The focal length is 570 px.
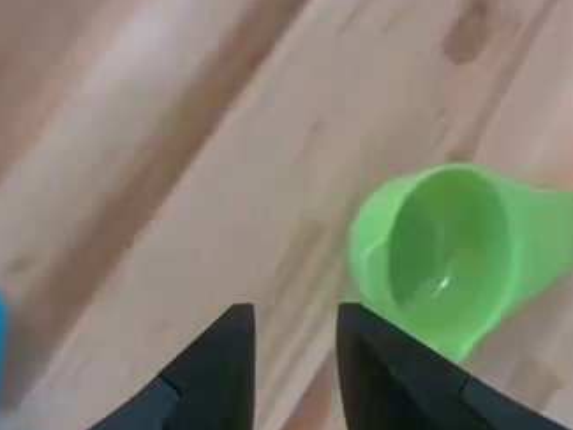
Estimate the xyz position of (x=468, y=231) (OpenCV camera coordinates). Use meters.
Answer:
(0.072, 0.007, 0.231)

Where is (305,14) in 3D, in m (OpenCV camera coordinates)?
(0.007, -0.074, 0.214)

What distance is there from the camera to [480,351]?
10.30 inches

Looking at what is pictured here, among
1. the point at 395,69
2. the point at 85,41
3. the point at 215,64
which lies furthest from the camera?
the point at 395,69

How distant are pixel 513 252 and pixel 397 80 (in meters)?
0.08

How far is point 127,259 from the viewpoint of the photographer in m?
0.19

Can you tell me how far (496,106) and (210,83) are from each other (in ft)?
0.44

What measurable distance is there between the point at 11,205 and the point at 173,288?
0.06 m

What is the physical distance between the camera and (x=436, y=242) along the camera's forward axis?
0.777ft

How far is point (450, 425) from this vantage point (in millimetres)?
64

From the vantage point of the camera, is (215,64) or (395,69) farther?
(395,69)

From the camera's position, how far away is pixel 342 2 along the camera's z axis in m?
0.22

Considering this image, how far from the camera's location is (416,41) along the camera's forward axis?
238 mm

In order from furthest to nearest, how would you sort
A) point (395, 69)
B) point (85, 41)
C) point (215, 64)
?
1. point (395, 69)
2. point (215, 64)
3. point (85, 41)

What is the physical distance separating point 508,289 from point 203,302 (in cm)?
11.6

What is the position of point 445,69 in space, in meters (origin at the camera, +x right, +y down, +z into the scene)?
(0.066, -0.061, 0.246)

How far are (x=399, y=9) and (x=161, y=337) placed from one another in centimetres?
15.7

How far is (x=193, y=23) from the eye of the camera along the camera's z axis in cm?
19.4

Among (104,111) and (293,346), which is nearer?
(104,111)

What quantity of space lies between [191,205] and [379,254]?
0.220ft

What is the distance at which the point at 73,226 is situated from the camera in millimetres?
178

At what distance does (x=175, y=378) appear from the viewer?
0.07 meters

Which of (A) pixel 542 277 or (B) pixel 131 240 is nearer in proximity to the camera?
(B) pixel 131 240
